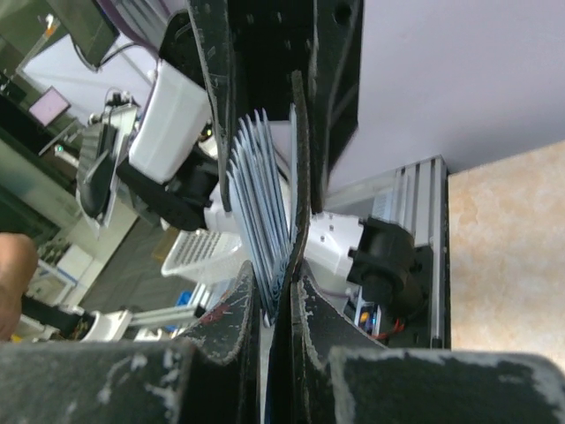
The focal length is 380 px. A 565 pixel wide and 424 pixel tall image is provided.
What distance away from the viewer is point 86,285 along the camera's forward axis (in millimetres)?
4117

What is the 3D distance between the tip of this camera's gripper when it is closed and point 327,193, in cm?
72.6

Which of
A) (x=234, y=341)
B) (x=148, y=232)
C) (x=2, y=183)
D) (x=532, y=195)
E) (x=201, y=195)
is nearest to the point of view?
(x=234, y=341)

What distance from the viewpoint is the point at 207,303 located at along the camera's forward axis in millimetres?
840

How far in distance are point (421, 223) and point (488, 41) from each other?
28.8cm

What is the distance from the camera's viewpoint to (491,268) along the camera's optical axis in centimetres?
49.9

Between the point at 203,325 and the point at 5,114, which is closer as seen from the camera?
the point at 203,325

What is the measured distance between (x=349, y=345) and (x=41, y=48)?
13.098ft

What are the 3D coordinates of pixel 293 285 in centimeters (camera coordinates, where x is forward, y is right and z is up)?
(11.3, 0.3, -2.2)

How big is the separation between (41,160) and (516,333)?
5272 millimetres

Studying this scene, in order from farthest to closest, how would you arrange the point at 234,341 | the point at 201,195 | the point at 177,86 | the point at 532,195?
the point at 532,195
the point at 201,195
the point at 177,86
the point at 234,341

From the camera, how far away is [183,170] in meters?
0.480

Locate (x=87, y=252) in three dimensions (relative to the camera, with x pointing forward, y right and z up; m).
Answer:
(4.328, -2.197, -0.455)

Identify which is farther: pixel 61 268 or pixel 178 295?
pixel 61 268

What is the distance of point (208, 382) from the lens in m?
0.038

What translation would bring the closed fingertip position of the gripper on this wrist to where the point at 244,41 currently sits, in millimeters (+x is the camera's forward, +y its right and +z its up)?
(38, -18, 105)

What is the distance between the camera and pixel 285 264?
0.124 metres

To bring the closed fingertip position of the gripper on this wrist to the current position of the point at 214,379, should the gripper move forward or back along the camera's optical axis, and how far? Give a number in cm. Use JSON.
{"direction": "back", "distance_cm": 10.8}

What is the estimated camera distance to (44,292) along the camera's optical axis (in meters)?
4.087

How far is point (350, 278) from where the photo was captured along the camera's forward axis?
471 mm

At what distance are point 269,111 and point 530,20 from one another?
501mm

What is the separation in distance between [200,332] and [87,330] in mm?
997

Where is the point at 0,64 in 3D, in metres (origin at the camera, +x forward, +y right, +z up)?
(3.942, -2.896, 1.518)

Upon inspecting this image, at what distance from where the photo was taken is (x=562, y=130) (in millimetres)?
603

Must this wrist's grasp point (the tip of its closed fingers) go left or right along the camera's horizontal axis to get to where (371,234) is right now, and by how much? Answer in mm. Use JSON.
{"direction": "right", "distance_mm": 110}

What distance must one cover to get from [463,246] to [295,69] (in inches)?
17.92
